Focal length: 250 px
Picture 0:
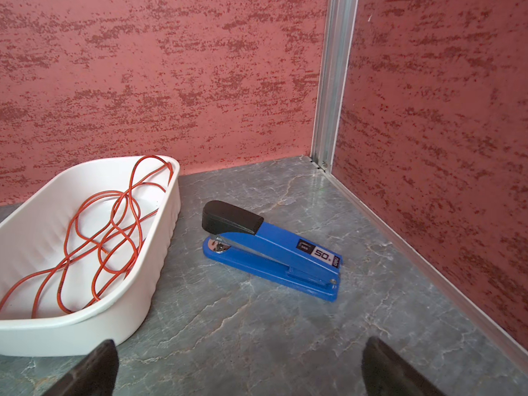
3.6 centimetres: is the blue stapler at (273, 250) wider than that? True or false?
True.
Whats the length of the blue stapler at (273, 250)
14.0 centimetres.
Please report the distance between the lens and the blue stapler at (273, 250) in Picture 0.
23.7 centimetres.
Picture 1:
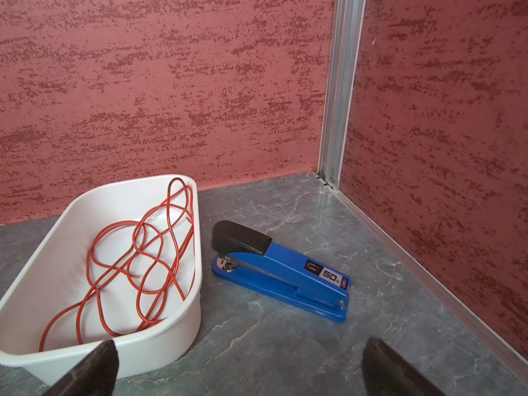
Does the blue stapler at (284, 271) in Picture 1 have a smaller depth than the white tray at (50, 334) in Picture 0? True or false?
False.
